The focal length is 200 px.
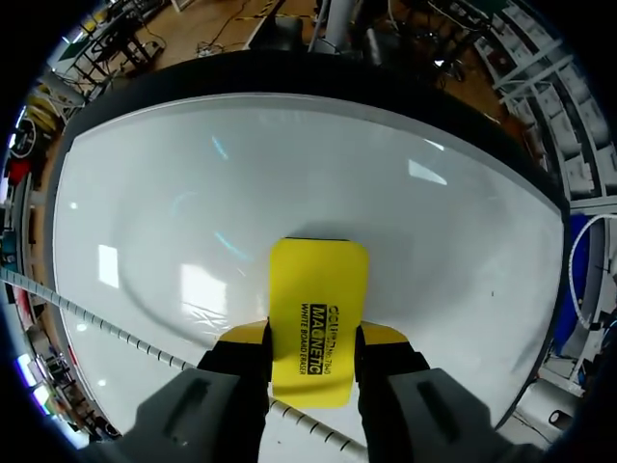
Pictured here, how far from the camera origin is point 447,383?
1.68 inches

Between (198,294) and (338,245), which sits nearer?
(338,245)

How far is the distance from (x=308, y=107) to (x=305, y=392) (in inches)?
7.17

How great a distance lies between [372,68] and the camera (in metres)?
0.13

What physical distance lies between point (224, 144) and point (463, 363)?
289mm

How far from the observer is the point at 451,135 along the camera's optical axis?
0.13 meters

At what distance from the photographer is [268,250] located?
12.3 centimetres

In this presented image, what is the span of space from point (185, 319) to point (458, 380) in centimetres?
26.6

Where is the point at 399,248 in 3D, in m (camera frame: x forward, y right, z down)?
(0.128, 0.058, 0.008)

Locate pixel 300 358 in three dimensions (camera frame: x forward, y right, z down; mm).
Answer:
(88, -7, 61)

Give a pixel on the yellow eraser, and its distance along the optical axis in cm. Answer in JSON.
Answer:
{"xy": [318, 280], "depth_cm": 8.9}

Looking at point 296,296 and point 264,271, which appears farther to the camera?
point 264,271

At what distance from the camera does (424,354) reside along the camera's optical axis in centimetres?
13.0

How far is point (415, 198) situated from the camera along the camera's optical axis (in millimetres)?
129

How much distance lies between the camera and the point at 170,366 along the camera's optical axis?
11.5 centimetres

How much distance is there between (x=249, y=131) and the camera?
122mm

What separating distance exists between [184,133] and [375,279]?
0.580 ft

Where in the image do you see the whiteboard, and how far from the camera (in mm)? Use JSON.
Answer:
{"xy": [289, 164], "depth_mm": 124}
